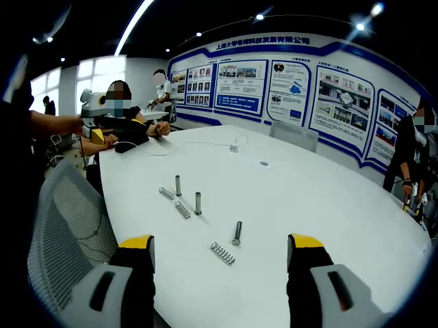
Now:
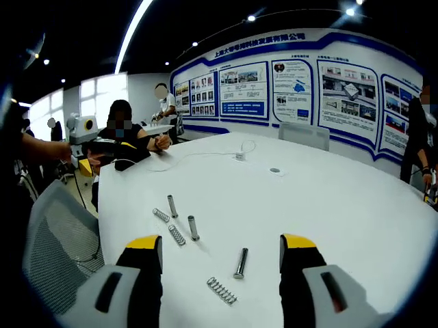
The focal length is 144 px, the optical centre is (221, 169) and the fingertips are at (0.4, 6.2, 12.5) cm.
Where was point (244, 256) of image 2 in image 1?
[239, 227]
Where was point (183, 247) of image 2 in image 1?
[188, 219]
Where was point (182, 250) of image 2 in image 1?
[187, 222]
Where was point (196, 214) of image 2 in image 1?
[201, 191]
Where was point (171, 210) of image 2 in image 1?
[176, 189]
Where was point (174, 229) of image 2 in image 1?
[180, 205]
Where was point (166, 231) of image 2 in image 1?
[172, 207]
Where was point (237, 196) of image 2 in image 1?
[232, 182]
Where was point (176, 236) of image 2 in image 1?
[182, 210]
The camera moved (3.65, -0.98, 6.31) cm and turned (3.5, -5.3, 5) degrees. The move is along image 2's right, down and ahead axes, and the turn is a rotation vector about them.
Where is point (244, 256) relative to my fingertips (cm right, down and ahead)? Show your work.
Match in image 1: (239, 227)
Lens distortion: too large to triangulate
Estimated depth ≈ 20.5 cm
Right of the camera ≈ 3.8 cm
Down from the camera ≈ 14.4 cm
Offset = (right, down, depth) − fingertips = (3.8, 14.4, 20.5) − (0.4, 6.2, 12.5) = (3.4, 8.2, 8.0) cm
Would closing now pinch that exact spot? no
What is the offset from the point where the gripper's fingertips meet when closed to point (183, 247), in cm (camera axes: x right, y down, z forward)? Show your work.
Match in image 1: (188, 219)
Lens distortion: too large to triangulate
Estimated depth ≈ 23.4 cm
Right of the camera ≈ -7.2 cm
Down from the camera ≈ 14.5 cm
Offset = (right, down, depth) − fingertips = (-7.2, 14.5, 23.4) − (0.4, 6.2, 12.5) = (-7.6, 8.3, 10.9) cm
Would closing now pinch that exact spot? no
